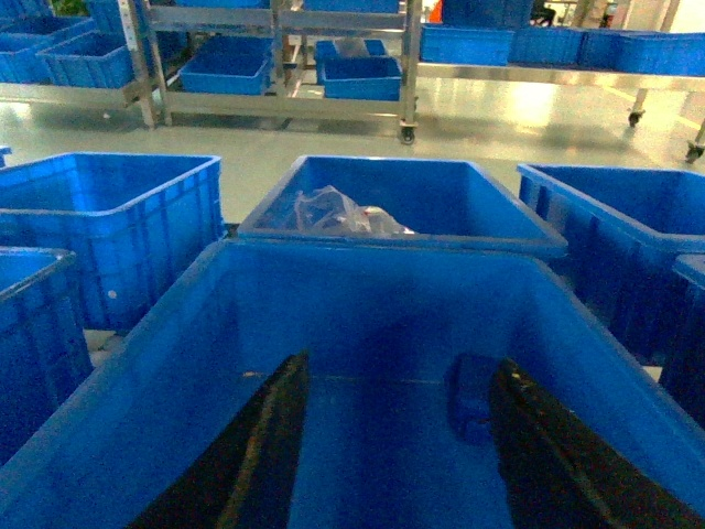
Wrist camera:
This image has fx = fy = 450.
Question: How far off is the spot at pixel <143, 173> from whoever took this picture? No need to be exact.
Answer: That's 89 cm.

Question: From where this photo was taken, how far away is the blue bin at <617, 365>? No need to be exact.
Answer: It's about 28 cm away.

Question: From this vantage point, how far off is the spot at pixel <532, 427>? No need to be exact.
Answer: Somewhere near 8 cm.

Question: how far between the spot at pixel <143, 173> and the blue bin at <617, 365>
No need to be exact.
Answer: About 89 cm apart.

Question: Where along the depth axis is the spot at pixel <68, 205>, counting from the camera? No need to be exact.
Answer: Around 87 cm.

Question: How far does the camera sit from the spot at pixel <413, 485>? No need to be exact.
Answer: Estimated at 38 cm.

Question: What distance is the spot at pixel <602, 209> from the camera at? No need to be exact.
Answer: The spot at pixel <602, 209> sits about 56 cm away.

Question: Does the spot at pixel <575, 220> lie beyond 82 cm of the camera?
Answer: Nope.

